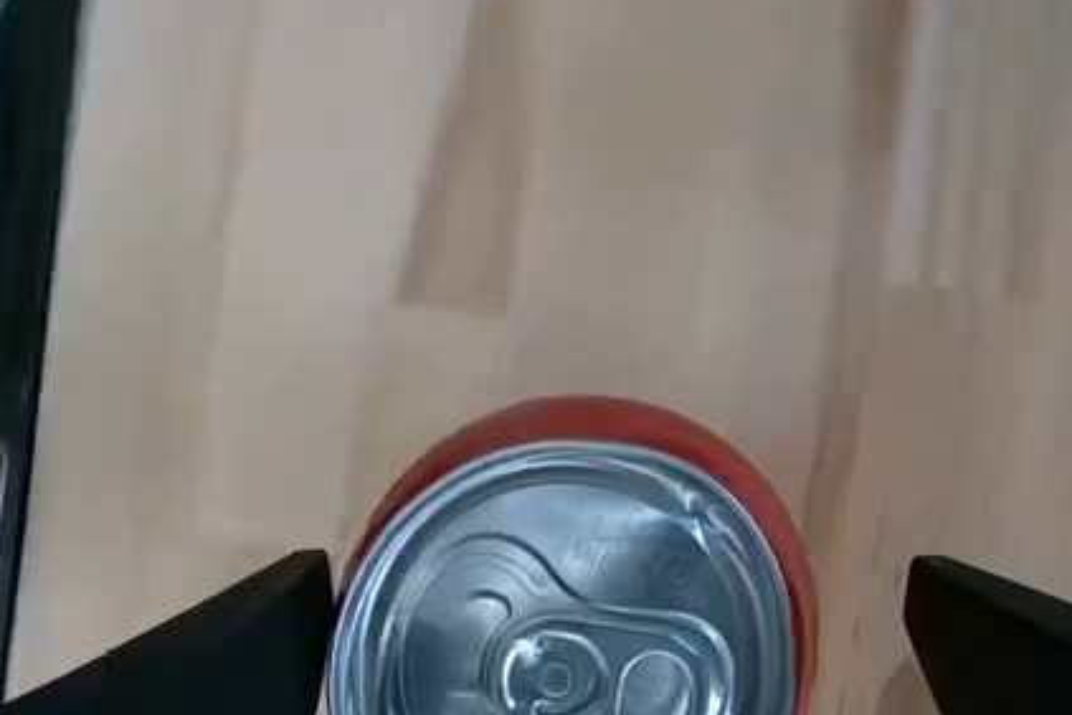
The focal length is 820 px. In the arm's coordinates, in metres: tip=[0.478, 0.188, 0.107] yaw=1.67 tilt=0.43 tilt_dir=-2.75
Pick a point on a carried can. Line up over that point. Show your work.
Carried can: at (574, 663)
Where the gripper would land: (640, 583)
Gap right in the image ~ -0.007 m
Gap up in the image ~ -0.009 m
Image right, in the arm's axes = (cos(yaw), sin(yaw)) = (cos(1.67), sin(1.67)) = (-0.099, 0.995)
Image up, in the arm's axes = (-sin(yaw), cos(yaw)) = (-0.995, -0.099)
Move = gap right * image right + gap up * image up = -0.007 * (-0.099, 0.995) + (-0.009) * (-0.995, -0.099) = (0.010, -0.006) m
Target = tip + move = (0.478, 0.188) + (0.010, -0.006) = (0.488, 0.182) m
Distance to move = sqrt(0.010**2 + (-0.006)**2) = 0.012 m
Lined up to begin with (within 0.02 m)? 0.012 < 0.02, so yes
